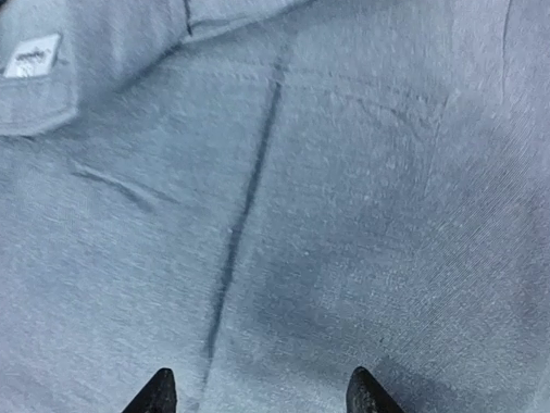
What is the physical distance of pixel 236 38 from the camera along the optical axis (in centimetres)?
13.1

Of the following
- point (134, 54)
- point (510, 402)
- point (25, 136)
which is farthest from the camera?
point (25, 136)

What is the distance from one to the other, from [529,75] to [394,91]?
0.053 metres

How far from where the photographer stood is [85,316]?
140 millimetres

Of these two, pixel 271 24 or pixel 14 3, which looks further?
pixel 14 3

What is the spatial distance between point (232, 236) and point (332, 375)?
0.194 feet

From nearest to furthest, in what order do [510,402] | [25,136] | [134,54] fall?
1. [510,402]
2. [134,54]
3. [25,136]

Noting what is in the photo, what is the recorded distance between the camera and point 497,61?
10.9 cm

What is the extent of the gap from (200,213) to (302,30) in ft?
0.250

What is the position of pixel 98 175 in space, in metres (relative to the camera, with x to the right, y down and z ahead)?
(-0.073, -0.013, 0.142)

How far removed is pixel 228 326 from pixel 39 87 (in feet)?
0.485

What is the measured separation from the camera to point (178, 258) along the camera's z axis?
131mm

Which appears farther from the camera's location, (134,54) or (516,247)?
(134,54)

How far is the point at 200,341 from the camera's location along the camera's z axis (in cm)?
12.8

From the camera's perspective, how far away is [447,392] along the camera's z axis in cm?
10.7

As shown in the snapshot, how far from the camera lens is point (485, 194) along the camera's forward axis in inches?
4.28

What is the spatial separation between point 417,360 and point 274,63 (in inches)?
4.49

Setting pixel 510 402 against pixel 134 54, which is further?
pixel 134 54

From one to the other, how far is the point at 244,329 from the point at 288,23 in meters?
0.112

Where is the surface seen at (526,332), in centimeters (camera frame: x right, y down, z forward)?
(8.6, 4.3, 10.2)

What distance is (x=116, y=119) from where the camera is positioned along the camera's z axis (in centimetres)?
14.2

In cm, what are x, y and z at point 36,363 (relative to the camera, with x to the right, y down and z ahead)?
(-11.8, 7.9, 14.7)

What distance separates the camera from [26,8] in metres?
0.160
